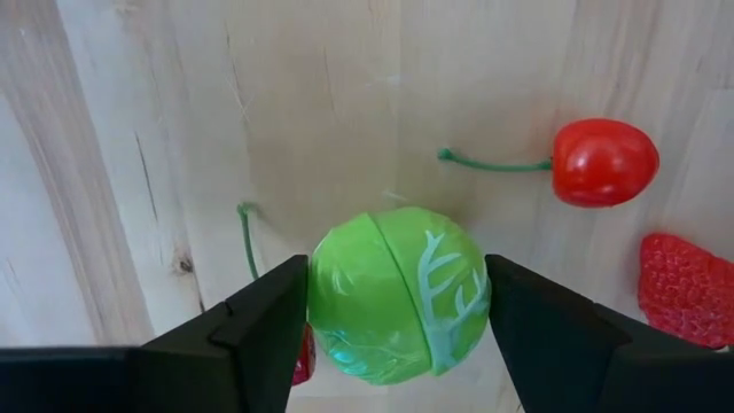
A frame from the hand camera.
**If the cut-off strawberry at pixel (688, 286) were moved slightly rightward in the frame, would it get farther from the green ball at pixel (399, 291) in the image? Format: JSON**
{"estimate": "yes"}

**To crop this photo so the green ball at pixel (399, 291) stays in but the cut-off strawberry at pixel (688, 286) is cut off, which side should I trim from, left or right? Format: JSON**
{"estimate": "right"}

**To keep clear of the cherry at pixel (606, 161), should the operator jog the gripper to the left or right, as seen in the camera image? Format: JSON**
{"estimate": "left"}

